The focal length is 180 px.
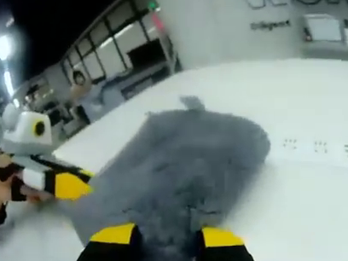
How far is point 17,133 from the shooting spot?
190 mm

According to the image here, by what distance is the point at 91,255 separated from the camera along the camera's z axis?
0.065m

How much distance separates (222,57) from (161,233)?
264.4cm

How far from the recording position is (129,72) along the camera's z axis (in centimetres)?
255.7

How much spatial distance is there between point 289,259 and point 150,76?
2474mm

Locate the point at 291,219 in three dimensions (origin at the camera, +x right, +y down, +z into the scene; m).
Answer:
(0.103, 0.073, 0.117)

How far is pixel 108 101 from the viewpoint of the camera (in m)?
2.213

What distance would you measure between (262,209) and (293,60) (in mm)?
689

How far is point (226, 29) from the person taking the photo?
2.128m

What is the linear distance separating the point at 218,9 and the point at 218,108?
7.747ft

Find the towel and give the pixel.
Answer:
(176, 171)

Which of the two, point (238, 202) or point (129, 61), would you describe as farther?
point (129, 61)

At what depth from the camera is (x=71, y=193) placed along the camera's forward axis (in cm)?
18.1

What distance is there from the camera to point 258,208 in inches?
5.61

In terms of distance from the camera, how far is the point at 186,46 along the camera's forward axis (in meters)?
2.553

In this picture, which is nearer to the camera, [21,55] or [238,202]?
[238,202]

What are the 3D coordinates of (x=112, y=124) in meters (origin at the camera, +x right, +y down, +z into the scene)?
(-0.191, -0.022, 0.538)

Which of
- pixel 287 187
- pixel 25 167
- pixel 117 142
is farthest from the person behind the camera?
pixel 117 142
